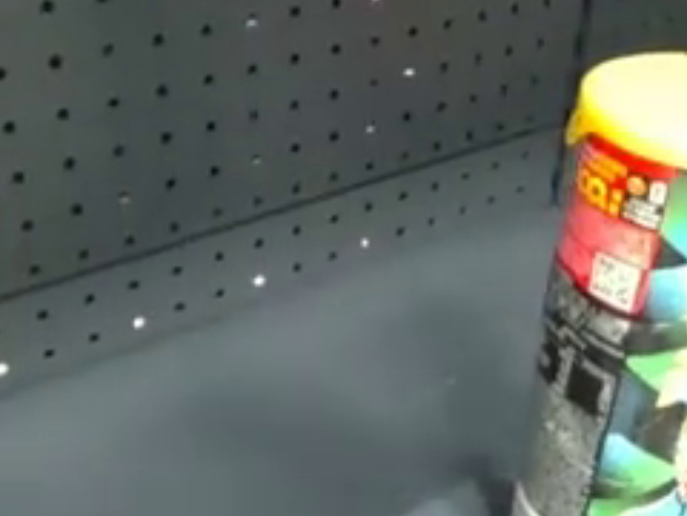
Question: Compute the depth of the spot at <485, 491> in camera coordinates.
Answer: 16.9 inches

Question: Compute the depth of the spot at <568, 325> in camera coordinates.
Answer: 12.4 inches

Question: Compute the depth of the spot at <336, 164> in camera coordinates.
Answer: 21.3 inches

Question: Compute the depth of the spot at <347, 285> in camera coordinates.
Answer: 22.4 inches

